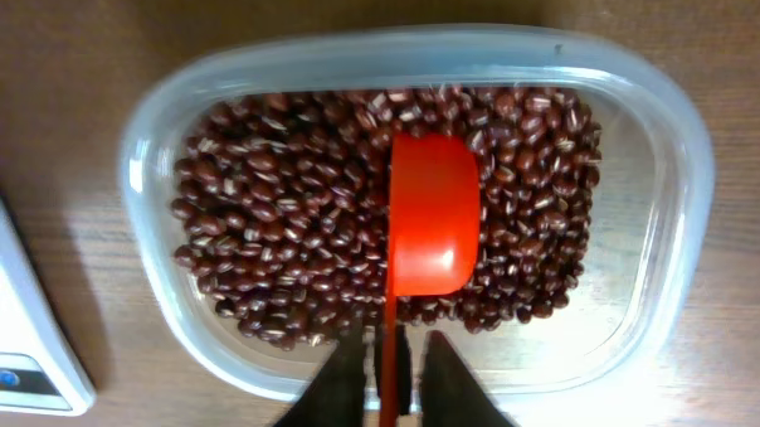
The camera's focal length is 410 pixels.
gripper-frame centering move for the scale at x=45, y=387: left 211 mm, then down 131 mm
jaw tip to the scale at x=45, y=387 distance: 268 mm
